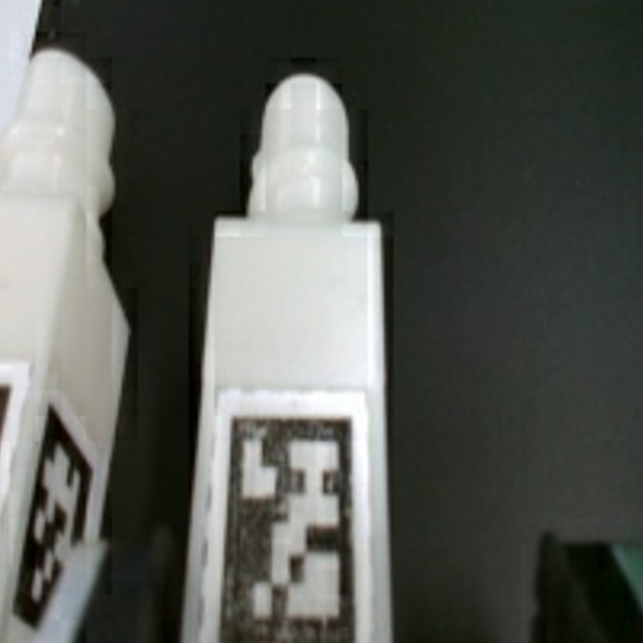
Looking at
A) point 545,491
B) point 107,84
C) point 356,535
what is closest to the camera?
point 356,535

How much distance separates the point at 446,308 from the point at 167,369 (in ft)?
0.22

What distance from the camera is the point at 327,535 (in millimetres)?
74

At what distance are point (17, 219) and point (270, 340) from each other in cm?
4.7

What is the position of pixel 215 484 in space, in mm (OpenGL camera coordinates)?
(-16, -14, -76)

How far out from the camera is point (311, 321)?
8.4cm

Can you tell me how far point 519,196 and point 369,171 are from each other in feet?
0.13

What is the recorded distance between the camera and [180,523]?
0.11 m

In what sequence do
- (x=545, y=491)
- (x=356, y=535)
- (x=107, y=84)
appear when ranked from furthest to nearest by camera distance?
1. (x=107, y=84)
2. (x=545, y=491)
3. (x=356, y=535)

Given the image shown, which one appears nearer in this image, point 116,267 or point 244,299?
point 244,299

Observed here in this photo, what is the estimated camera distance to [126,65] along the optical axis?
0.461 ft

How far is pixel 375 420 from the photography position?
0.260 feet

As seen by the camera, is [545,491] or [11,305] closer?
[11,305]

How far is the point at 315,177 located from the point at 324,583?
44mm

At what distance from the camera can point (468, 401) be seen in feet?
0.38

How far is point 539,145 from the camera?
0.13 metres

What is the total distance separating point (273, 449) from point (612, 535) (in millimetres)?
76

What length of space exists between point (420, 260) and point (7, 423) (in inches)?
3.47

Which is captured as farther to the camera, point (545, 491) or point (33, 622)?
point (545, 491)

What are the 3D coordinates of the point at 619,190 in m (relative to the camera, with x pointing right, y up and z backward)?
(0.077, 0.019, -0.131)

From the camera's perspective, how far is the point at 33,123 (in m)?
0.10

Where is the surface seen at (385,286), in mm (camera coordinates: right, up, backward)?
(16, 5, -123)

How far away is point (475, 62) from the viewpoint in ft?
0.46
